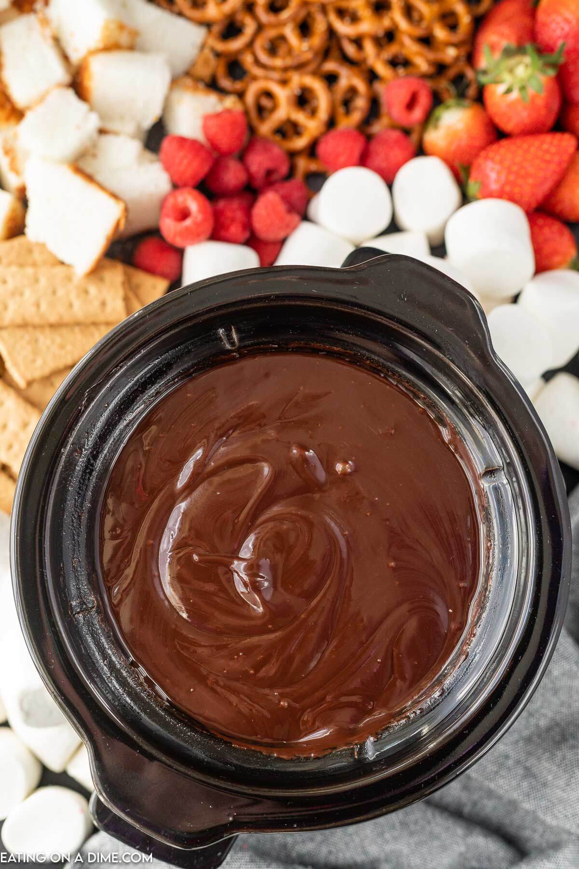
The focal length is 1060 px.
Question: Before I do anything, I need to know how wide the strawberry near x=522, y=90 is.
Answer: Approximately 3.2 centimeters

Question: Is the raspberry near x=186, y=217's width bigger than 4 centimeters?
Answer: No

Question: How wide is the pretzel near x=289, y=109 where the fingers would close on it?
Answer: Approximately 3.3 centimeters

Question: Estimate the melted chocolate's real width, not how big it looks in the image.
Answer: Approximately 11.6 centimeters

